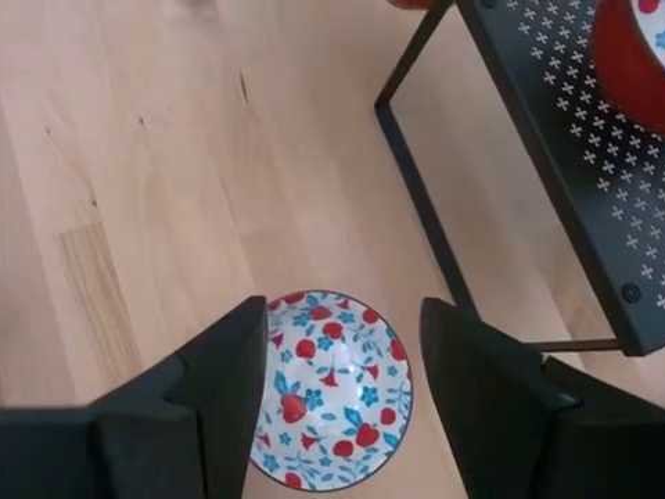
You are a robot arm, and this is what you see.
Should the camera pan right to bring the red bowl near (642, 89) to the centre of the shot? yes
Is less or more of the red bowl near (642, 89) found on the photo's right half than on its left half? more
